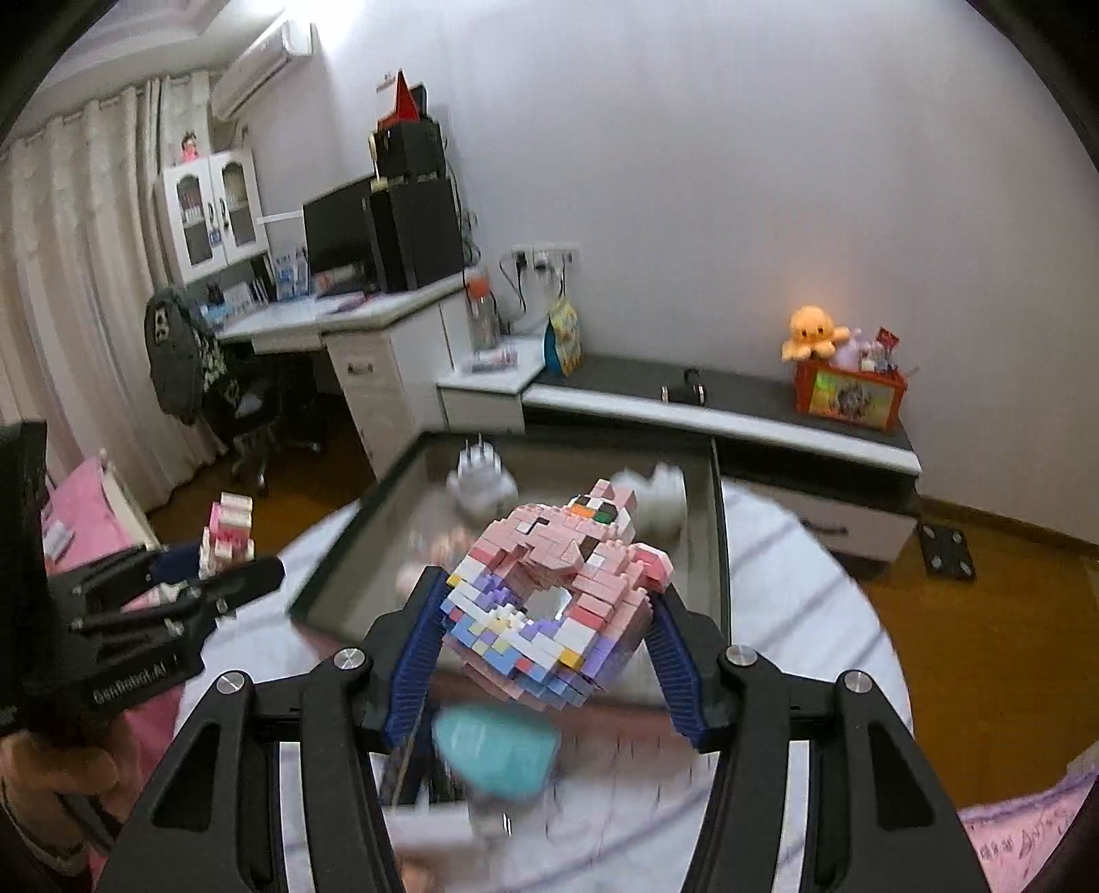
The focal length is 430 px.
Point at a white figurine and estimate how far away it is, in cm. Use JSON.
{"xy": [482, 488], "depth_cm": 36.1}
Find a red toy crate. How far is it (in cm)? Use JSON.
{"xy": [860, 398], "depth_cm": 90.7}
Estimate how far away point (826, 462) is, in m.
0.951
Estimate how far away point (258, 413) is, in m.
1.555
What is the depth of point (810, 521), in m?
1.005
